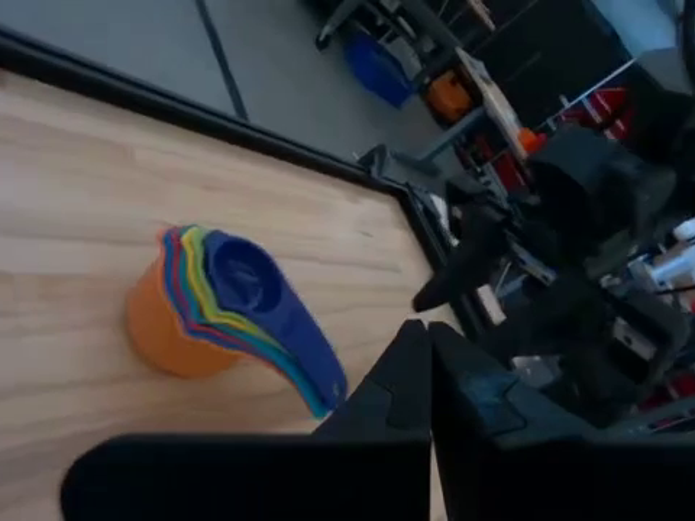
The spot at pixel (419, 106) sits 15 feet from the camera.
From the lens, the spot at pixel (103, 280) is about 1 foot away.
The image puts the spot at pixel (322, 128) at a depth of 9 feet.
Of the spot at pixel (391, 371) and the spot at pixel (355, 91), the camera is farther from the spot at pixel (355, 91).
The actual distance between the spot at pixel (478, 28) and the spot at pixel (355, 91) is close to 4 feet.
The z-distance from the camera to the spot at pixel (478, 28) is 12 feet.
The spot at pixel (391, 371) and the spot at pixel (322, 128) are 9 feet apart.
